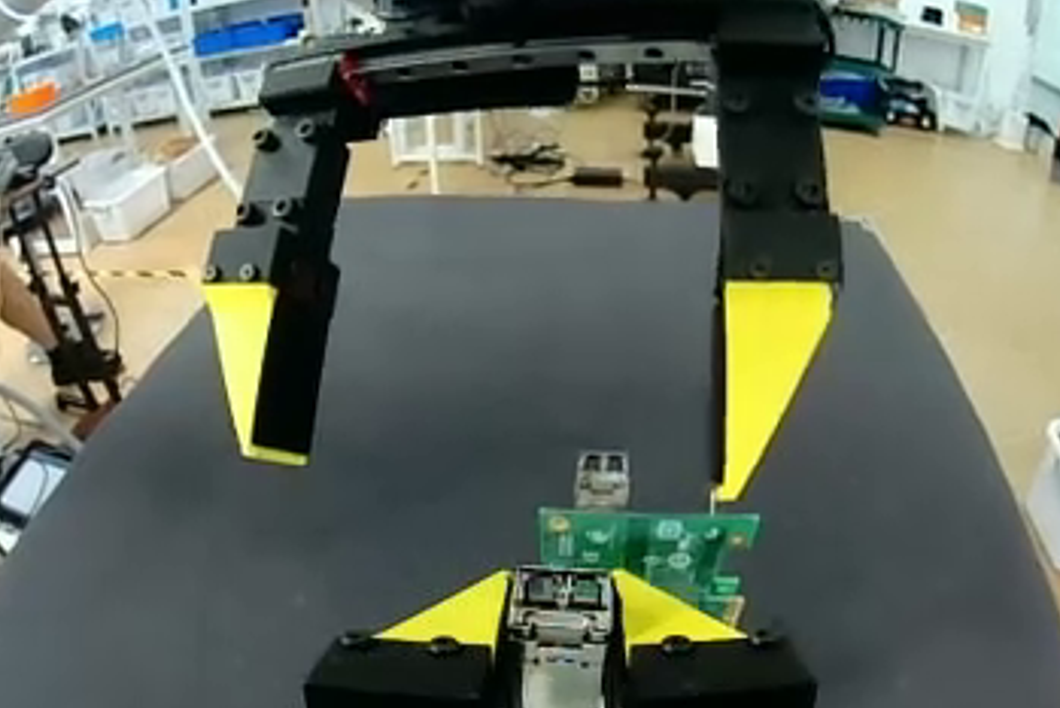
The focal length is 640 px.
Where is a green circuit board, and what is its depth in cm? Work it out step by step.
Location: (675, 551)
Edge pixels: (543, 561), (725, 567)
Span in the image = √((725 − 543)² + (567 − 561)²) = 182 px
True span ≈ 5.8 cm
Depth = focal length × true span ÷ span in the image = 640 × 5.8 ÷ 182 = 20.4 cm
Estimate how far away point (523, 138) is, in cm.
305.6
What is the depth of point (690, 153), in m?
2.713
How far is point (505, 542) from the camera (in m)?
0.344
